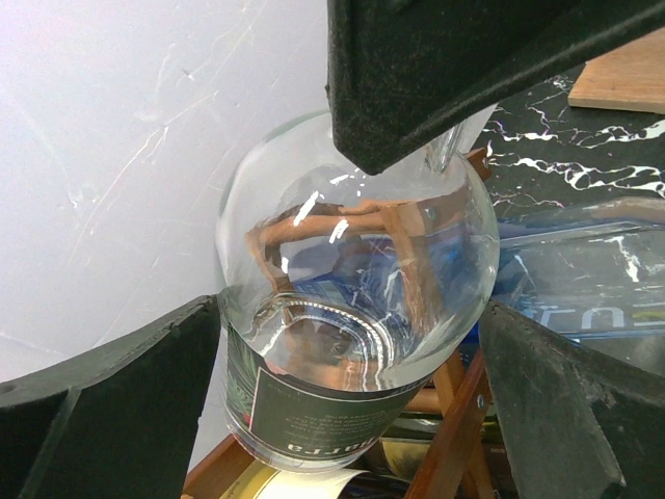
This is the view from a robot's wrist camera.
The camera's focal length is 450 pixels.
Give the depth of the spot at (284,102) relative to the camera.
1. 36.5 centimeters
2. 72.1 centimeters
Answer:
1
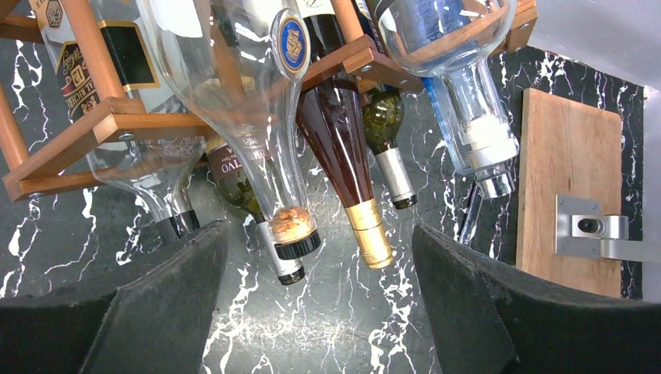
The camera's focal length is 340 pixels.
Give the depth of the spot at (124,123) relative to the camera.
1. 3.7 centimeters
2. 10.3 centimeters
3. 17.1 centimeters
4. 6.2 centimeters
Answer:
3
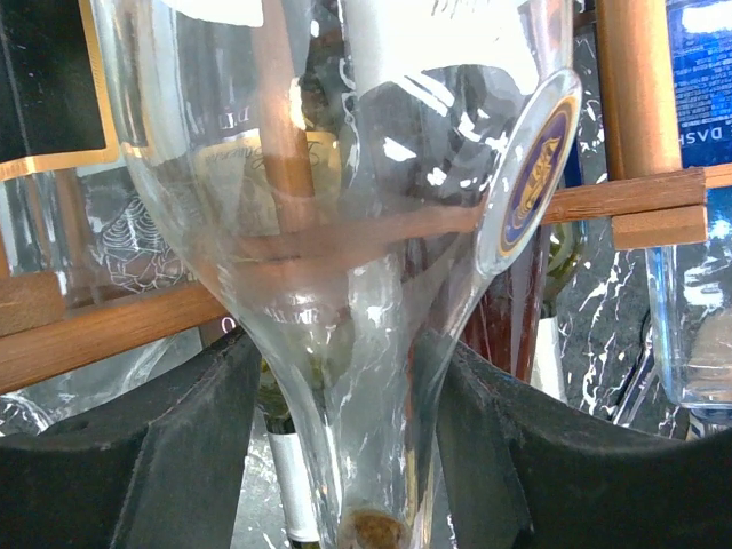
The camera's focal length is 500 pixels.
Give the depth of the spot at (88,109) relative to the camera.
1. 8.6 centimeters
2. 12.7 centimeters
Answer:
2
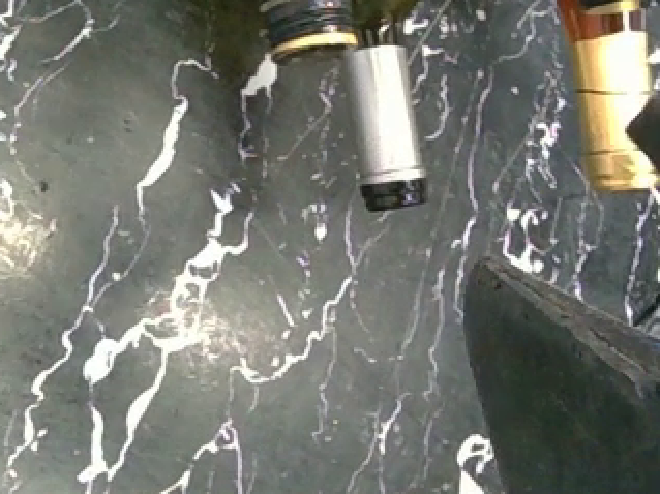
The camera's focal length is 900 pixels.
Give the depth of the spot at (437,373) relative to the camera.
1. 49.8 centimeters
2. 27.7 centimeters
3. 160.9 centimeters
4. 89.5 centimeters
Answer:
1
